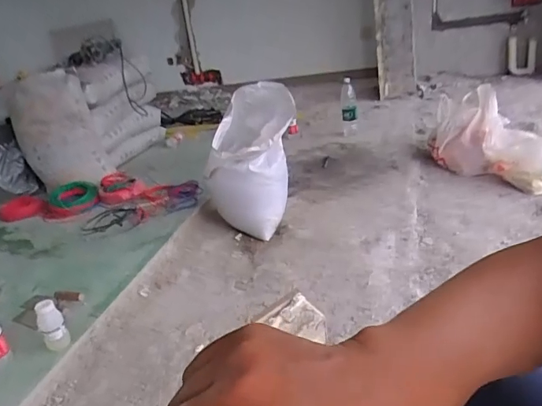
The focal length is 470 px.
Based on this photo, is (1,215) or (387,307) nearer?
(387,307)

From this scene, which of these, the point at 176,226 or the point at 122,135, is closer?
the point at 176,226

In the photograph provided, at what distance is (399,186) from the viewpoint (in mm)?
1913

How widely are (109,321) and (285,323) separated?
87.0 centimetres

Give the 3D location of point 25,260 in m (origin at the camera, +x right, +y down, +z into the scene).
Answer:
(-0.921, 0.215, 1.768)

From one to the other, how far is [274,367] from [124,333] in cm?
128.0

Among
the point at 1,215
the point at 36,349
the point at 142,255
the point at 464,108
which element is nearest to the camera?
the point at 36,349

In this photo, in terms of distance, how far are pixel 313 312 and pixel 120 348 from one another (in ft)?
2.616

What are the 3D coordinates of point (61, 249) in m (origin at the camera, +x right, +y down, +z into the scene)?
(-0.806, 0.178, 1.815)

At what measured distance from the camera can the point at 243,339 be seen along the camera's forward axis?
0.219 metres

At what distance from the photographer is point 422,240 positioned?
1.521 m

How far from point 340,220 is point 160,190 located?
88.3 cm

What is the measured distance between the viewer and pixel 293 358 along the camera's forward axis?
0.709 feet

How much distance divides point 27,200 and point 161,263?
1055 mm

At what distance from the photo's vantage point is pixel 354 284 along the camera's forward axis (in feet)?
4.473

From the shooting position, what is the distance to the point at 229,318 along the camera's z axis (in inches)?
53.97

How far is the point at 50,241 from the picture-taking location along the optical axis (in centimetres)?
189.2

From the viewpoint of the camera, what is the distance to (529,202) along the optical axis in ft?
5.242

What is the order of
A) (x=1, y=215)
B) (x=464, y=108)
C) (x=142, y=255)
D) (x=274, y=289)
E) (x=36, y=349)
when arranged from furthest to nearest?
(x=1, y=215), (x=464, y=108), (x=142, y=255), (x=274, y=289), (x=36, y=349)

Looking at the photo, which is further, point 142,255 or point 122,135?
point 122,135

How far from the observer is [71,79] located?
2319 millimetres

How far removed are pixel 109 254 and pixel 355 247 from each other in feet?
2.845

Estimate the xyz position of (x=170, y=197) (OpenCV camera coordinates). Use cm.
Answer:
(-44.2, -2.6, 207.5)
